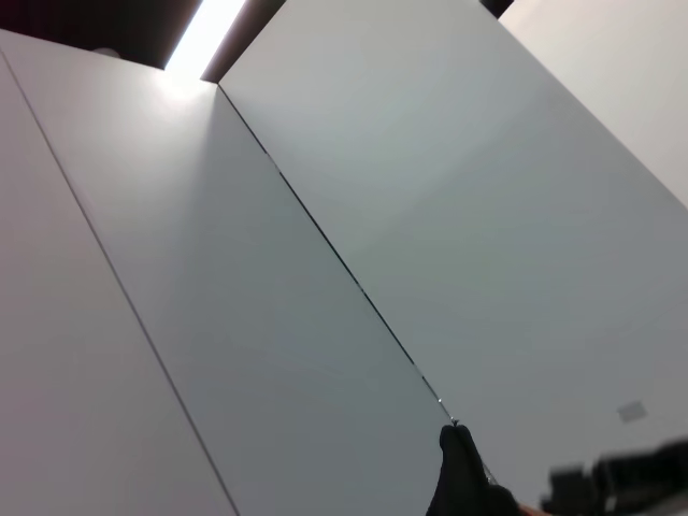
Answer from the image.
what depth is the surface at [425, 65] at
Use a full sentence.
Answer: The camera sees the surface at [425, 65] at a depth of 36.0 inches.
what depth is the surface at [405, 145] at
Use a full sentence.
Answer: The camera sees the surface at [405, 145] at a depth of 36.4 inches.
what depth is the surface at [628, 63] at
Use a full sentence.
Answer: The camera sees the surface at [628, 63] at a depth of 74.1 inches.
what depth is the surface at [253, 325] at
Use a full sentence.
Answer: The camera sees the surface at [253, 325] at a depth of 29.2 inches.
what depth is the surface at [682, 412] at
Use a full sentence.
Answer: The camera sees the surface at [682, 412] at a depth of 28.9 inches.
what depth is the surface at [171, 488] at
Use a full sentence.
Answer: The camera sees the surface at [171, 488] at a depth of 21.3 inches.
